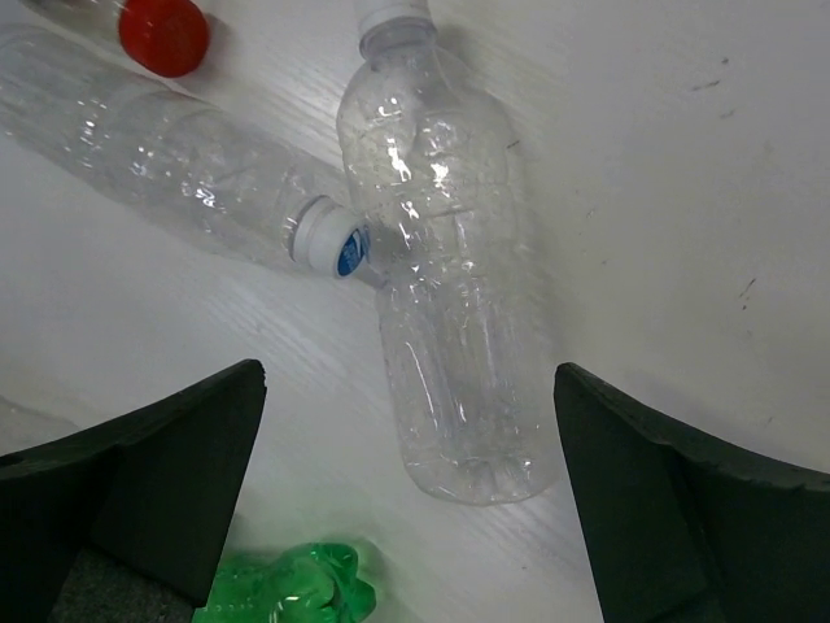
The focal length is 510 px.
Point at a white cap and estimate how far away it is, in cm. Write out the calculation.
Location: (330, 240)
Endpoints: (298, 220), (361, 261)
Span in the image = √((361 - 298)² + (261 - 220)²) = 75 px
Physical span ≈ 3.3 cm
Distance = focal length · physical span / span in the image = 510 · 3.3 / 75 = 22.4 cm
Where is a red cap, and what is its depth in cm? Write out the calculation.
Location: (165, 33)
Endpoints: (121, 38), (209, 38)
Span in the image = 209 - 121 = 88 px
Physical span ≈ 4.1 cm
Distance = focal length · physical span / span in the image = 510 · 4.1 / 88 = 23.8 cm
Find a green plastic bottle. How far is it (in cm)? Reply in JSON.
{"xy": [313, 584], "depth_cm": 23.5}
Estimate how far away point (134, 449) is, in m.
0.085
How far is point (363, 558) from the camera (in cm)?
26.9
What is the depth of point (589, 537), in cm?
11.8
